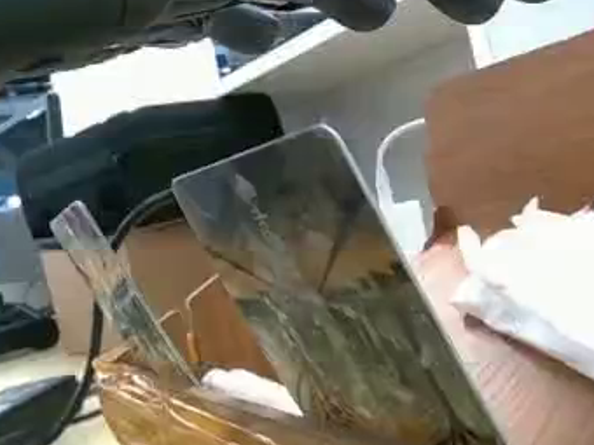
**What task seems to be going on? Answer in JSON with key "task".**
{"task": "handling cards on a cluttered desk"}

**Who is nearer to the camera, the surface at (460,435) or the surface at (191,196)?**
surface at (460,435)

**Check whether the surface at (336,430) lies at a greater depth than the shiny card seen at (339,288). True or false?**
true

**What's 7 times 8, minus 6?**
It's 50.

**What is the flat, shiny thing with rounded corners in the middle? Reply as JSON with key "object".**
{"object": "card"}

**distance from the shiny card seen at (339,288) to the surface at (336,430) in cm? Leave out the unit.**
3.4

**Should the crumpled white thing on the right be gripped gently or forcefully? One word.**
Gently

